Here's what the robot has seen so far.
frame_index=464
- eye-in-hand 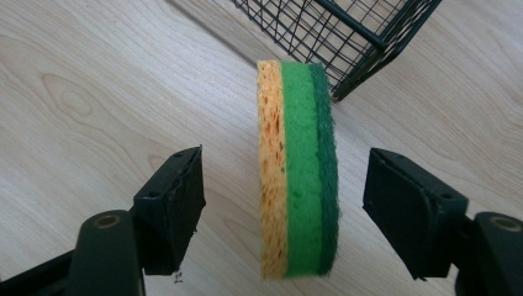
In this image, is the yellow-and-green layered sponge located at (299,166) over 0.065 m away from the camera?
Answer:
yes
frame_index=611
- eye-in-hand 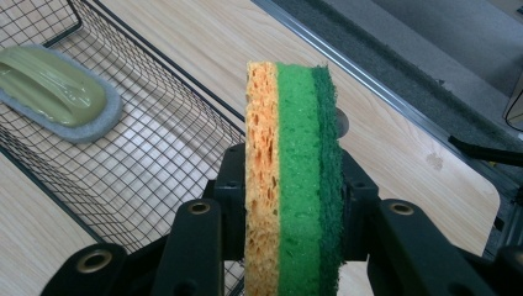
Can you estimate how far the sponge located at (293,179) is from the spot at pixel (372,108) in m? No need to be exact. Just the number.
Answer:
0.35
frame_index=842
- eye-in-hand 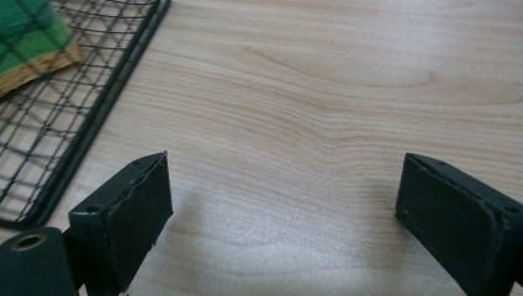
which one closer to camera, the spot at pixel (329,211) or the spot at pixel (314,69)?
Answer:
spot at pixel (329,211)
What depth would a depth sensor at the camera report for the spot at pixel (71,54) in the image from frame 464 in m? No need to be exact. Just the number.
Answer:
0.19
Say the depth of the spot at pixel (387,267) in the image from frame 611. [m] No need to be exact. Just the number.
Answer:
0.06
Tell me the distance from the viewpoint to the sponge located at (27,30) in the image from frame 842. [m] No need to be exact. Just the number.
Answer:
0.12
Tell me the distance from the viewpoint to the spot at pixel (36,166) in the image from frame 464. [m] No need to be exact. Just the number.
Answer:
0.19
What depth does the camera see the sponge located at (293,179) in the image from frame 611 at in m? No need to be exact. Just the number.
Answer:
0.07
